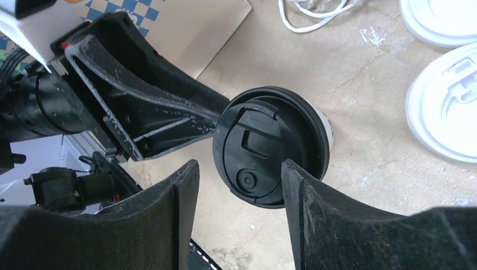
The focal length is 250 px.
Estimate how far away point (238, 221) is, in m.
0.341
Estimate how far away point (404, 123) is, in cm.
22.0
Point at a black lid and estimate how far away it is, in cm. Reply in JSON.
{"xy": [270, 131], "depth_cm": 15.6}
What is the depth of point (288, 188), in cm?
12.9
